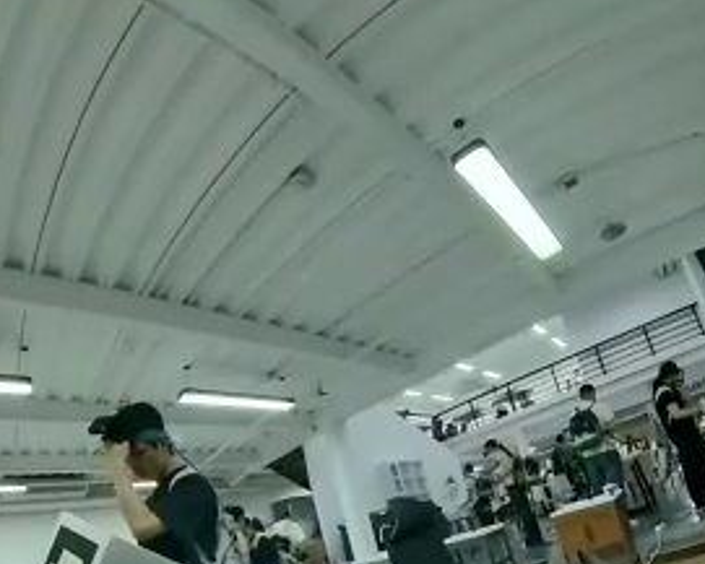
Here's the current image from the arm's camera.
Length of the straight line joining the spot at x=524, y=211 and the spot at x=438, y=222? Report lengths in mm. 686 millimeters
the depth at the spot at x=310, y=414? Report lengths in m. 4.843 meters
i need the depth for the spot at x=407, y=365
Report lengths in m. 4.432 meters
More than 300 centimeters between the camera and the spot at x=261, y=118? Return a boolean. false
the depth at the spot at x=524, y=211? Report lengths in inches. 88.1 inches
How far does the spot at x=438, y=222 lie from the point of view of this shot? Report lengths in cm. 280.3 centimeters
